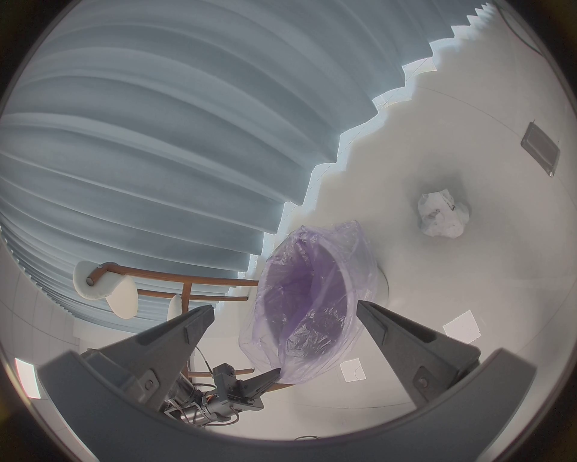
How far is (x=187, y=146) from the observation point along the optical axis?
0.36m

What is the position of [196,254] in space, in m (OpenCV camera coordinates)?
(-0.472, 0.119, 0.736)

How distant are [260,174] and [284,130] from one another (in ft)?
0.54

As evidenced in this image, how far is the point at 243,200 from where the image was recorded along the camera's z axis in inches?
23.75

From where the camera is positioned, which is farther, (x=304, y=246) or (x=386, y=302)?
(x=386, y=302)

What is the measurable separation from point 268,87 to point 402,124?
41.5 cm

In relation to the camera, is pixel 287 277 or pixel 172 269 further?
pixel 172 269

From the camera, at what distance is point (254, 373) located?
655 millimetres

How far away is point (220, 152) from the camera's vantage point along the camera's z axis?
42.0 cm

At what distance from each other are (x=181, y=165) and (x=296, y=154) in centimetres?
41.2

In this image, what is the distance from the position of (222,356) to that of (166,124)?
136.9 centimetres

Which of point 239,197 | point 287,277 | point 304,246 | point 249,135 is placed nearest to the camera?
point 304,246

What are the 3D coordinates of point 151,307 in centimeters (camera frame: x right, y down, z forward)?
(-124.4, 70.0, 104.8)

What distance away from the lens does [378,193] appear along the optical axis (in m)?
0.42

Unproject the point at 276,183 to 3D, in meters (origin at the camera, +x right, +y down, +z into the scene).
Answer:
(-0.041, -0.170, 0.550)

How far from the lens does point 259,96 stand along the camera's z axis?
1.087 ft

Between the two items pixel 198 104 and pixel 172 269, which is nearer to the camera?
pixel 198 104

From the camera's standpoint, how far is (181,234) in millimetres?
583

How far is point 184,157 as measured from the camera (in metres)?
0.39

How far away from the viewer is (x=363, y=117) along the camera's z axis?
439 mm

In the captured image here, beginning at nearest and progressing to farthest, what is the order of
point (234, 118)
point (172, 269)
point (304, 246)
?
point (304, 246), point (234, 118), point (172, 269)

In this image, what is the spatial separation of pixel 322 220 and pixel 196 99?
0.57 meters

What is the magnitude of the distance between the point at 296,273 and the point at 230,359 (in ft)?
3.25
